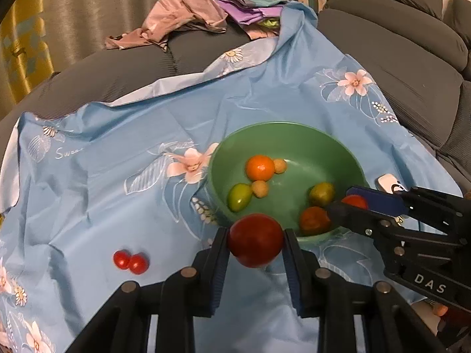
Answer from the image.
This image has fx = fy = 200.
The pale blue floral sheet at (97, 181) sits 0.308m from the camera.
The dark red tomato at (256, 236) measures 0.030m across.
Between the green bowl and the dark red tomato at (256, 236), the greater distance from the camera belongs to the green bowl.
